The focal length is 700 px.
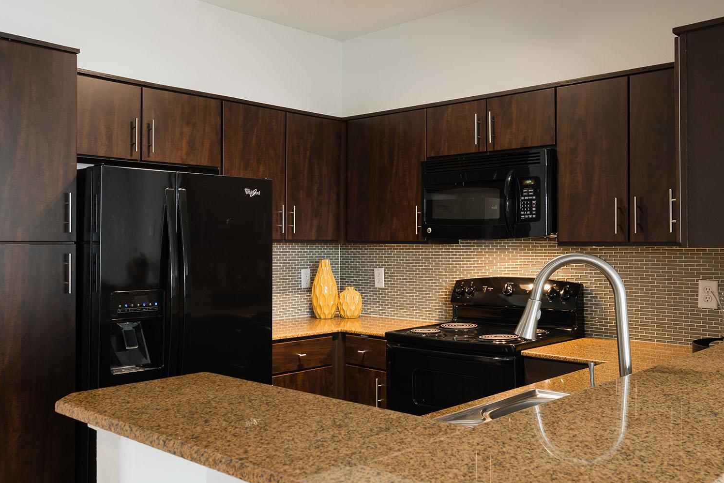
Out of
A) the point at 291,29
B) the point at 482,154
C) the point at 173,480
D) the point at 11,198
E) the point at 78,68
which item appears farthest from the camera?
the point at 291,29

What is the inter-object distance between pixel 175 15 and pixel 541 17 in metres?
1.90

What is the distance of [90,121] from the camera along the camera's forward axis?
303 centimetres

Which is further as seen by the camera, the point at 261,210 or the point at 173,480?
the point at 261,210

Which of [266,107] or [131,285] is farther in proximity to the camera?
[266,107]

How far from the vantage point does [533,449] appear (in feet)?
2.82

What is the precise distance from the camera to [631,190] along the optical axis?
10.0ft

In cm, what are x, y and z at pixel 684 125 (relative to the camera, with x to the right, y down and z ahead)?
(110, -40, 245)

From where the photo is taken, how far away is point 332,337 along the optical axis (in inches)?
150

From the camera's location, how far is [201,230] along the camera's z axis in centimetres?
292

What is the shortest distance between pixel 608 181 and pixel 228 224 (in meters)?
1.69

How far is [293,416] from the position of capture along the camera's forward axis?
1.01 m

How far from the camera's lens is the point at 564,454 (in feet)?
2.75

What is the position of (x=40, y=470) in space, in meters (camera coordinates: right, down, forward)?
(-1.22, 0.87, 2.56)

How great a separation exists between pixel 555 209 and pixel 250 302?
1502 millimetres

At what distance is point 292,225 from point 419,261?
0.85m

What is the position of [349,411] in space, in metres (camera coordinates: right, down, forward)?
(-0.02, 0.26, 1.04)

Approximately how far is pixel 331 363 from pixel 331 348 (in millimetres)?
82

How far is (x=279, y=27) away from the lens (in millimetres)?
4227

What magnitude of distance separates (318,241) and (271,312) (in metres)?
0.85

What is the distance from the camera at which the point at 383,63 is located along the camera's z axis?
437 centimetres

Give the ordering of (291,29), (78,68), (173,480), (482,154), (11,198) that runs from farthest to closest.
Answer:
1. (291,29)
2. (482,154)
3. (78,68)
4. (11,198)
5. (173,480)

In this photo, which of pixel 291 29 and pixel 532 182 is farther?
pixel 291 29
